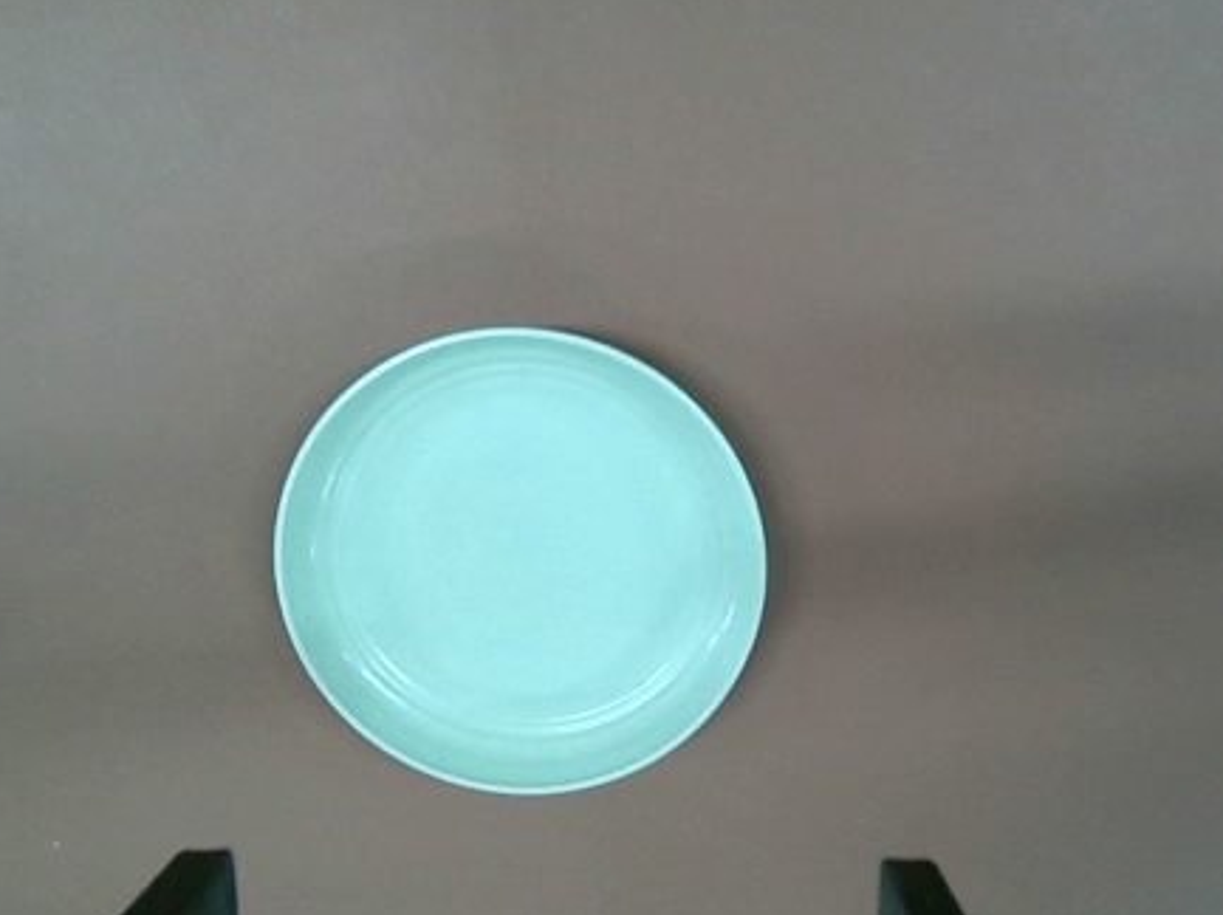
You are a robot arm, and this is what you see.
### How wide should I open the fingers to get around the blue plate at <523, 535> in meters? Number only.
0.198

